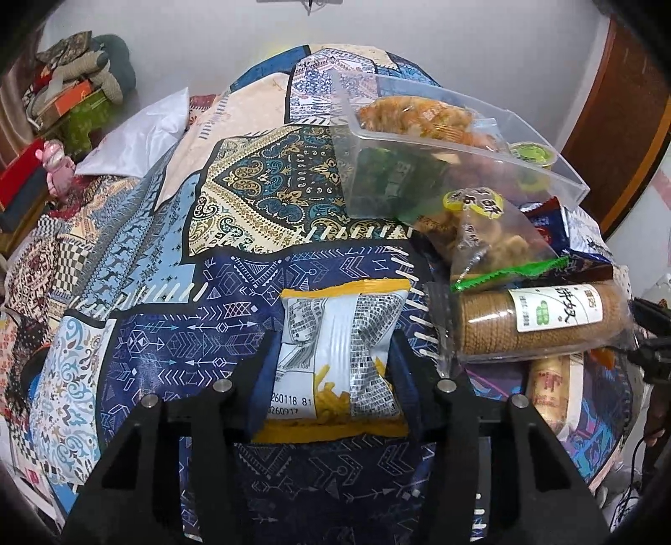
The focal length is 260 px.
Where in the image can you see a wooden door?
(621, 126)

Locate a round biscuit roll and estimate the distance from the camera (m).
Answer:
(541, 323), 0.091 m

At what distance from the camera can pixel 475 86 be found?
3.565 ft

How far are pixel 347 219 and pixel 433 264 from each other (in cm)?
6.6

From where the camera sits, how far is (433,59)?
975mm

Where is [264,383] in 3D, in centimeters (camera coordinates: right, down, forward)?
(-2.6, 4.1, 8.4)

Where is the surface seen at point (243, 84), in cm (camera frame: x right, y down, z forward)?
(-21.4, -43.2, 45.4)

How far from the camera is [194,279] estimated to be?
0.468ft

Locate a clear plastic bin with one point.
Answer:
[461,143]

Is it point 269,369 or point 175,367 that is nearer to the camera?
point 269,369

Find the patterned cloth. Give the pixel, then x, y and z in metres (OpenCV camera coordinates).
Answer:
[260,201], at (-0.060, -0.055, 0.193)

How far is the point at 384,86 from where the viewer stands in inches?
8.70

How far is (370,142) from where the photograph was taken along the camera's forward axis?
0.415 ft

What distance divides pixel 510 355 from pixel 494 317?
0.87 inches

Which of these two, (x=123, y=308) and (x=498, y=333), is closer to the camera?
(x=498, y=333)

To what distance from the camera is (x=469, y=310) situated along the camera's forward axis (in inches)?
4.27

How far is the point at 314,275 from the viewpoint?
0.147 meters

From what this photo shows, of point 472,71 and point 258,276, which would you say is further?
point 472,71

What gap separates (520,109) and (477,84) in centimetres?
42.8

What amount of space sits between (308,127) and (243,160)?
8.9 cm

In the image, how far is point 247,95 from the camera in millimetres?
321
